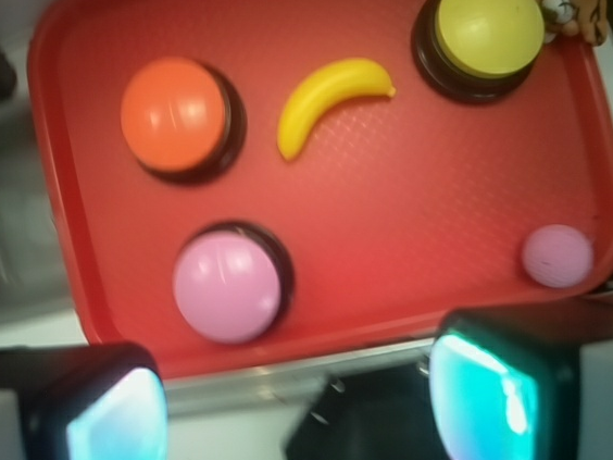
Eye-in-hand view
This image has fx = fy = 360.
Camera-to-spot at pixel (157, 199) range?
0.262 meters

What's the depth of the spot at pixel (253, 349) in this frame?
0.253 meters

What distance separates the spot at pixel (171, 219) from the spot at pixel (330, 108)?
0.141 meters

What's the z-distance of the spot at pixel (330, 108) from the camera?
0.257 meters

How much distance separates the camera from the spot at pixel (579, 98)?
0.244 meters

